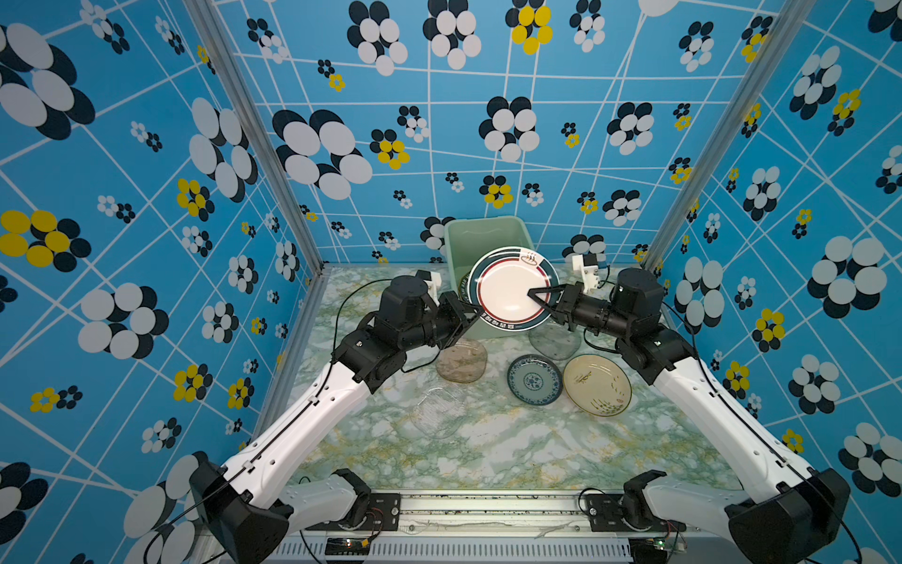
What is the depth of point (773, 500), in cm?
38.7
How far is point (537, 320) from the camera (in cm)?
65.7
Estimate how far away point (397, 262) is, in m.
1.243
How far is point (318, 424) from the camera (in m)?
0.436
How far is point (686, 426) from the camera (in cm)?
87.1
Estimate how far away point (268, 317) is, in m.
0.955
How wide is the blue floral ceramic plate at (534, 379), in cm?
14.3
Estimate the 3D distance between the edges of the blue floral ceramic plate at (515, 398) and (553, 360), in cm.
15.9
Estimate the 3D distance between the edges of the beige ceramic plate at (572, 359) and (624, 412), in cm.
18.1
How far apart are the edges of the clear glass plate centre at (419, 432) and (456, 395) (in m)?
0.131
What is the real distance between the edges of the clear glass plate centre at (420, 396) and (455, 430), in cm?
12.6
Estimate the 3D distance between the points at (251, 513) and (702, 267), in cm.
115.9
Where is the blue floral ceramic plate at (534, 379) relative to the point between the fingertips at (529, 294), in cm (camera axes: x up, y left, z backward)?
-23.3, -6.6, -25.9
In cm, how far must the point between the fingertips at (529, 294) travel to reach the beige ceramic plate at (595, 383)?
41.5
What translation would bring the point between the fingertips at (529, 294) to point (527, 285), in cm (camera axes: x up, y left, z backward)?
1.9, 0.1, -0.8
